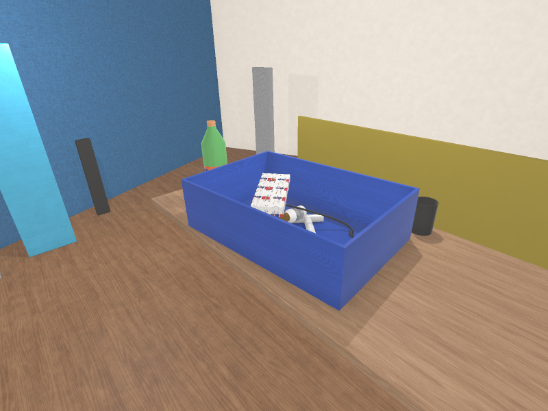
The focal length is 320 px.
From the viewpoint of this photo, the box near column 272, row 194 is 983 millimetres away.
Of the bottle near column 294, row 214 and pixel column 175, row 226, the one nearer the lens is the bottle near column 294, row 214.
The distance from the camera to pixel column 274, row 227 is 785 millimetres.
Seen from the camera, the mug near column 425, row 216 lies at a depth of 976 millimetres.
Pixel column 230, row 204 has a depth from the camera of 881 millimetres.
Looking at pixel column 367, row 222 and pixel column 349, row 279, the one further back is pixel column 367, row 222.
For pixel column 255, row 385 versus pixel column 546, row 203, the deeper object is pixel column 255, row 385.
